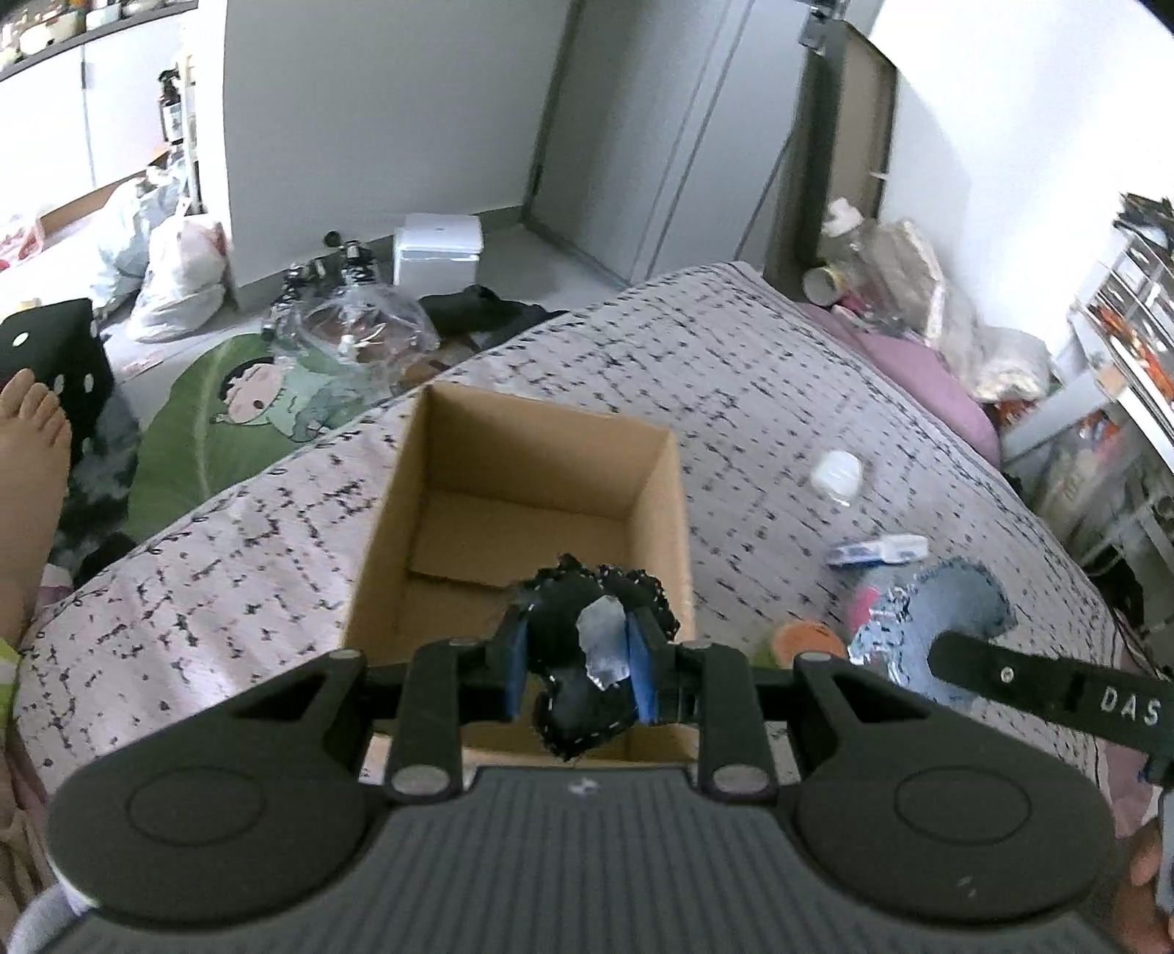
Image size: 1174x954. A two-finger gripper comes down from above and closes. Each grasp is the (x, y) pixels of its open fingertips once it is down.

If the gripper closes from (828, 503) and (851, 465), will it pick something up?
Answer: Yes

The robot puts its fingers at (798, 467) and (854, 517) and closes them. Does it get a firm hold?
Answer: No

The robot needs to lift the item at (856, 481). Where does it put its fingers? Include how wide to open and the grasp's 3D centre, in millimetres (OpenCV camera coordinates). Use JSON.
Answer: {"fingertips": [[810, 456], [863, 504]], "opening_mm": 65, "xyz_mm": [224, -9, 443]}

